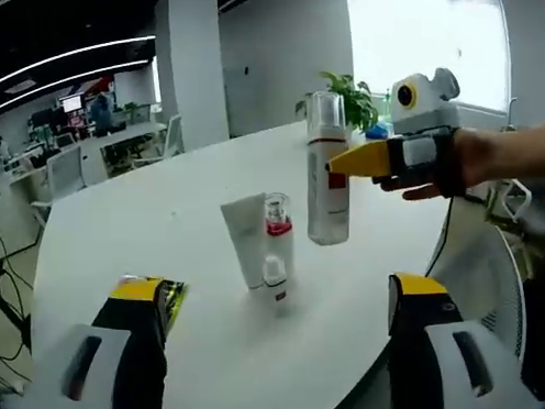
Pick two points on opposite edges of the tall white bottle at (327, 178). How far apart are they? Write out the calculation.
True size ≈ 12.1 cm
Edge pixels: (327, 91), (327, 244)
Apparent size = 244 - 91 = 153 px
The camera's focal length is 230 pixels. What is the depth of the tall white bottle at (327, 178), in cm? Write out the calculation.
Depth = focal length · true size / apparent size = 230 · 12.1 / 153 = 18.2 cm
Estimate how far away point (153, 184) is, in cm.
82.4
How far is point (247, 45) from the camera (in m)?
3.223
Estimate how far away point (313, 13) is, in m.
2.353
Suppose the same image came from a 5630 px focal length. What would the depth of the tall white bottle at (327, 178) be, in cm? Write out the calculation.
Depth = focal length · true size / apparent size = 5630 · 12.1 / 153 = 445.2 cm
